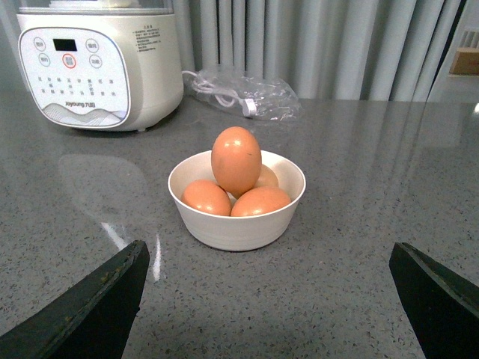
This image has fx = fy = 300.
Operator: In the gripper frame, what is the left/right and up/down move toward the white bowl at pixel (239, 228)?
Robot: 0.8 centimetres to the left; 7.0 centimetres down
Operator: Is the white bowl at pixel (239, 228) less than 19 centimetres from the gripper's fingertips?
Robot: Yes
